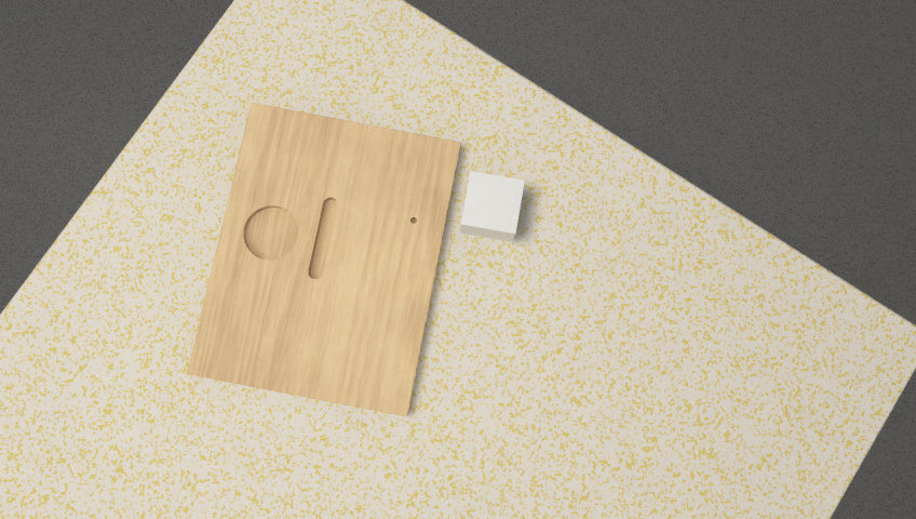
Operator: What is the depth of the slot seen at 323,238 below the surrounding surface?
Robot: 8 millimeters
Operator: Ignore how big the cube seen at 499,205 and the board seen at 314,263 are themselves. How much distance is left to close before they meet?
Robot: 11 millimeters
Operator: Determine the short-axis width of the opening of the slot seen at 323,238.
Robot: 11 millimeters
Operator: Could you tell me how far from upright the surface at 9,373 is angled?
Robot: 90°
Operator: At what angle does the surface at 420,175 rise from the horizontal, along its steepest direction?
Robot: 0°
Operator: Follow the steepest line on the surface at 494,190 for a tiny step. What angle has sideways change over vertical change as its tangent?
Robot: 90°
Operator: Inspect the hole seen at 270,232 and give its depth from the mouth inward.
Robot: 7 millimeters
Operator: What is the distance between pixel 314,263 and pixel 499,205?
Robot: 141 millimeters
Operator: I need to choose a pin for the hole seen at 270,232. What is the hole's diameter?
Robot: 39 millimeters
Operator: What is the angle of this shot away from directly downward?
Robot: 7°
